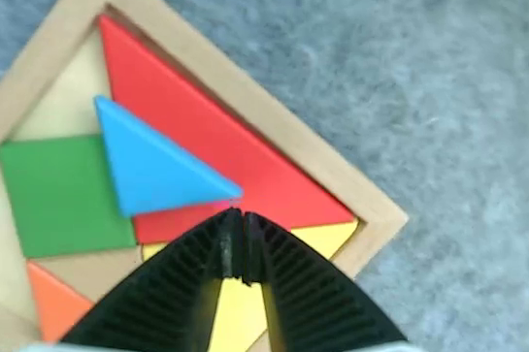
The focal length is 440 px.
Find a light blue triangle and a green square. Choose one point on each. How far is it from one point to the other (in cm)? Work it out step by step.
Light blue triangle: pixel (154, 162), depth ≈ 12.5 cm
Green square: pixel (61, 198), depth ≈ 13.0 cm
Gap across the image ≈ 3.1 cm
Depth gap = 13.0 − 12.5 = 0.5 cm
Distance = √(gap across the image² + depth gap²) = √(3.1² + 0.5²) = 3.1 cm
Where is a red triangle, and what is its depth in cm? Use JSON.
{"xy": [193, 134], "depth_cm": 12.9}
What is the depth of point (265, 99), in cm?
12.9
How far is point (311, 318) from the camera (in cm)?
8.6
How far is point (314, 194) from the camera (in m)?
0.134
